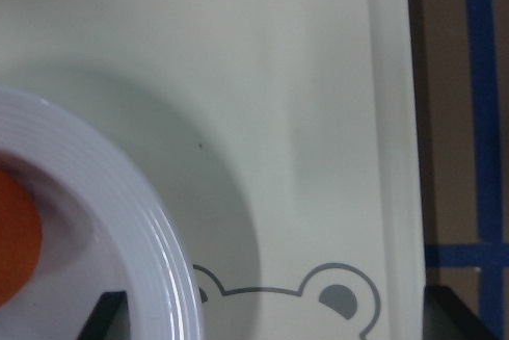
- What is the Euclidean distance from the gripper fingertips to the white round plate at (28, 139)? Report lengths in centimeters. Digits only.
= 12.9
